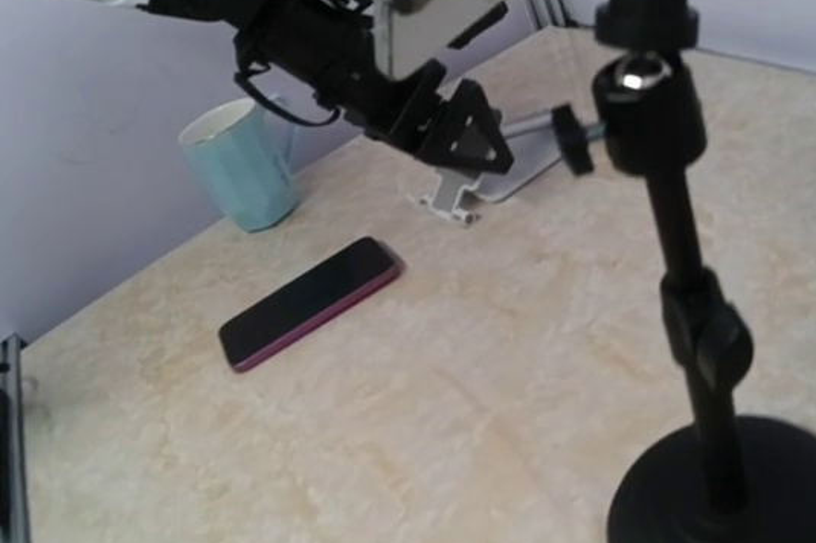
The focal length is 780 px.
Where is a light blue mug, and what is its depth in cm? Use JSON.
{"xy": [238, 163], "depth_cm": 68.3}
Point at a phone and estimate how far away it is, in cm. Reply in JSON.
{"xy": [363, 269], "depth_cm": 59.3}
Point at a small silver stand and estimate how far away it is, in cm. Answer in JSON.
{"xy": [530, 136], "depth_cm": 69.2}
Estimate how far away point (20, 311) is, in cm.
75.8
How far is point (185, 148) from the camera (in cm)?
67.3
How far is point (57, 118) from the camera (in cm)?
71.9
